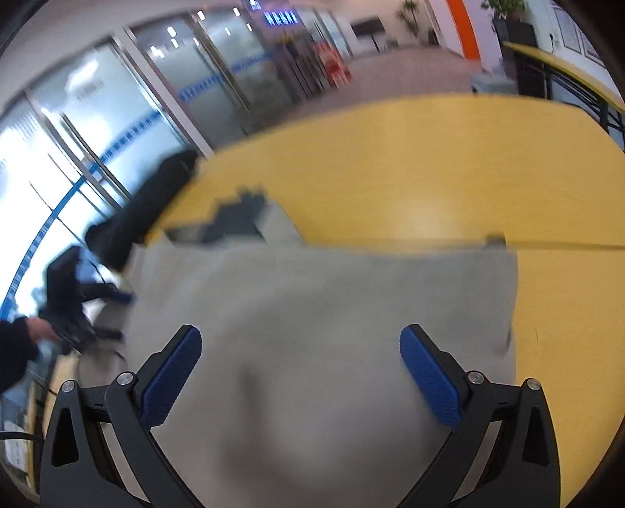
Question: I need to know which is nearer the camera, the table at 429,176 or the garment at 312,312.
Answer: the garment

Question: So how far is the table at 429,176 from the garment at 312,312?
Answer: approximately 194 mm

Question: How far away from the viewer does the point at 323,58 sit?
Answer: approximately 3507 mm

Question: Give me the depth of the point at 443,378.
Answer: approximately 69 mm

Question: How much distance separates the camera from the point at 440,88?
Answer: approximately 2102 mm

